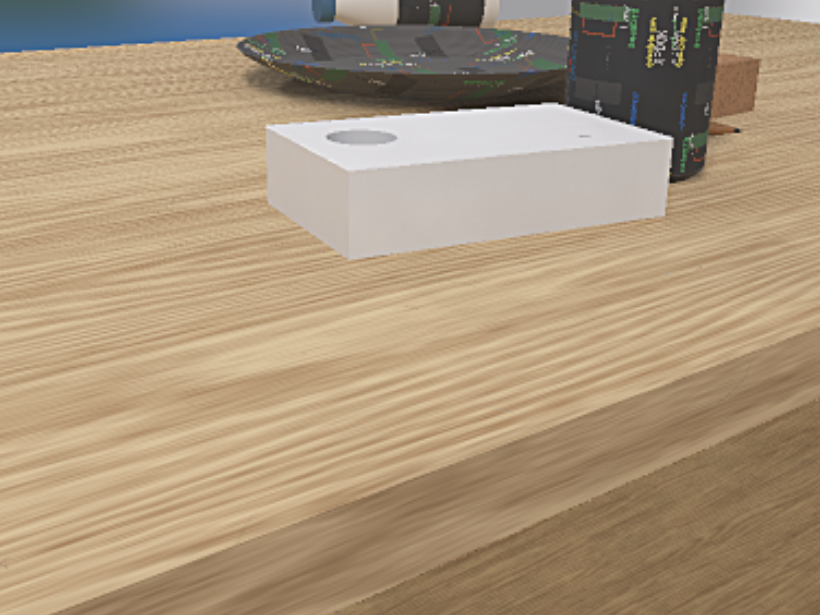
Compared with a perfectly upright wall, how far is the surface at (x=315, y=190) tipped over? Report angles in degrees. around 0 degrees
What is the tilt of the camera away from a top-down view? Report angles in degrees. around 69 degrees
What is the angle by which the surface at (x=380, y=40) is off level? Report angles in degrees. around 25 degrees
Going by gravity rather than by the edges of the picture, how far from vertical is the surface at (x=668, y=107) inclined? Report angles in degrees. around 0 degrees
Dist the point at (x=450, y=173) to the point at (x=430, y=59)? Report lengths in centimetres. around 43.4 cm
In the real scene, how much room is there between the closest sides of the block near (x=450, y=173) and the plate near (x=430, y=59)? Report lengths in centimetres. around 13.5 cm
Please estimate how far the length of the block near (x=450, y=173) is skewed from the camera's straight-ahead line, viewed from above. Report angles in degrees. around 62 degrees
